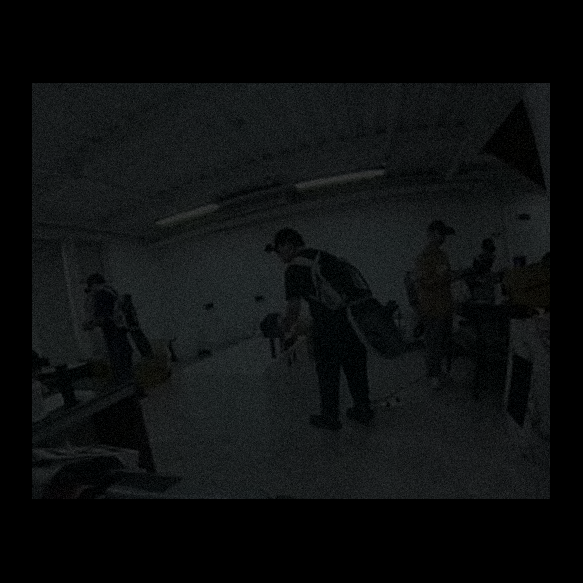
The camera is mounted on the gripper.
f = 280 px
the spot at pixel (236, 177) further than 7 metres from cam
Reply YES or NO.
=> NO.
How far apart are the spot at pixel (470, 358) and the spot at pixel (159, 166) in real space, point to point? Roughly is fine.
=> About 4.9 metres.
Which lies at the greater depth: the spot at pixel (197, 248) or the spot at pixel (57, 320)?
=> The spot at pixel (197, 248).
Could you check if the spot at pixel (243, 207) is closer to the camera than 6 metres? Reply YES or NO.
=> YES.
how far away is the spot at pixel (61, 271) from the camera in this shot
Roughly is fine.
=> About 3.8 metres.
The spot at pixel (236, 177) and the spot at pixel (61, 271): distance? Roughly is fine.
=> About 3.2 metres.
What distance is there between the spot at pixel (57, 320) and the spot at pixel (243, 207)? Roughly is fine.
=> About 3.7 metres.
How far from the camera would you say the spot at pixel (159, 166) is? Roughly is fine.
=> About 3.5 metres.
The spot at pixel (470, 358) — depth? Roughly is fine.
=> About 3.7 metres.
